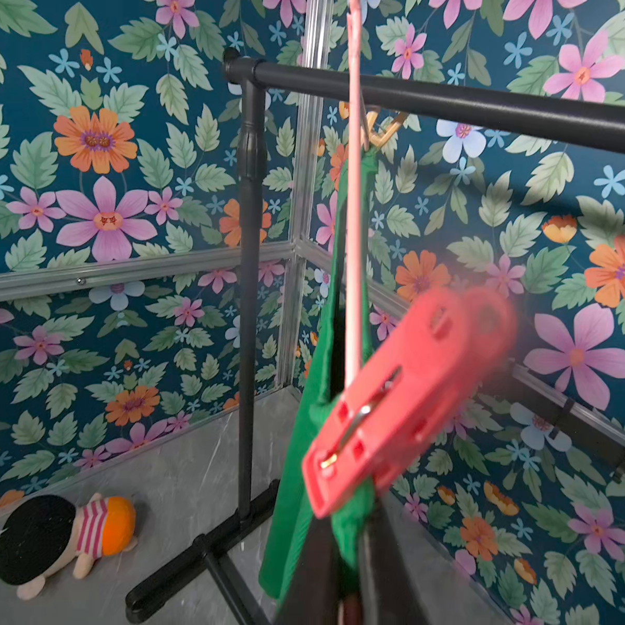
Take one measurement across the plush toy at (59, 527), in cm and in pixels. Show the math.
Real size: about 13.5 cm
Endpoints: (47, 495), (80, 578)
Apparent size = sqrt((80 - 47)^2 + (578 - 495)^2) = 89 px
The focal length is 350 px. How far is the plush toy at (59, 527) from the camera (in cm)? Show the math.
Depth = focal length * real size / apparent size = 350 * 13.5 / 89 = 53.1 cm
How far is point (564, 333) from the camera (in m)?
0.477
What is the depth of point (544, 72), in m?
0.423
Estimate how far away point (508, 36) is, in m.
0.442
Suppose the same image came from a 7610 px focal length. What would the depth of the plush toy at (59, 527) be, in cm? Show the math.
Depth = focal length * real size / apparent size = 7610 * 13.5 / 89 = 1154.3 cm
